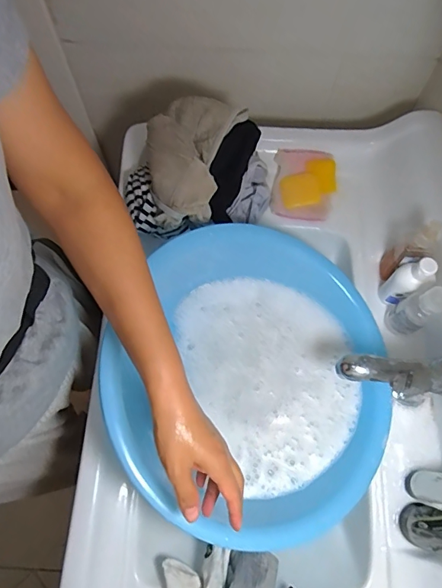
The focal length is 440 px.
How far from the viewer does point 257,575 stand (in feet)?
1.609

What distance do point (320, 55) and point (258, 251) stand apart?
1.150ft

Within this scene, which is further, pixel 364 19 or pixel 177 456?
pixel 364 19

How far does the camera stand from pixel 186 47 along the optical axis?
67.2 cm

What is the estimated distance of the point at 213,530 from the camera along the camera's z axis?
0.452m

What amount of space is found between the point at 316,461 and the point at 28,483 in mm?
415

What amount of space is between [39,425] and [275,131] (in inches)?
21.59

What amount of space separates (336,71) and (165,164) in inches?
13.98

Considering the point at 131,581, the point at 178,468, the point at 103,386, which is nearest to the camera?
the point at 178,468

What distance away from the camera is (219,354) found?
2.013ft

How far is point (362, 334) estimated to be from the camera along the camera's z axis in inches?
23.83

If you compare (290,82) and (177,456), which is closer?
(177,456)

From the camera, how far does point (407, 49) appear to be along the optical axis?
0.677 metres

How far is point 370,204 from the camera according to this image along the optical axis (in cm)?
66.9

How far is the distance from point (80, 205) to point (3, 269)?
0.339 feet

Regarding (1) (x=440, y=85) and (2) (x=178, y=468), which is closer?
(2) (x=178, y=468)

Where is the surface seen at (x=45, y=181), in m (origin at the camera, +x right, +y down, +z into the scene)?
(-0.146, -0.093, 0.363)

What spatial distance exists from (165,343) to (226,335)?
0.234m

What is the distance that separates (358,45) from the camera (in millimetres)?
682

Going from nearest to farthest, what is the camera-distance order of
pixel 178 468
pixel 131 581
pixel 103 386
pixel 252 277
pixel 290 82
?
pixel 178 468 → pixel 103 386 → pixel 131 581 → pixel 252 277 → pixel 290 82

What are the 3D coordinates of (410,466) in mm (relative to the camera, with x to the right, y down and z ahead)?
(241, 219, 554)

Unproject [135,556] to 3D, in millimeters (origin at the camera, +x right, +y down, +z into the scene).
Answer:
(-104, 320, 532)

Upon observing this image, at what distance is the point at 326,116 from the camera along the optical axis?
77.1cm
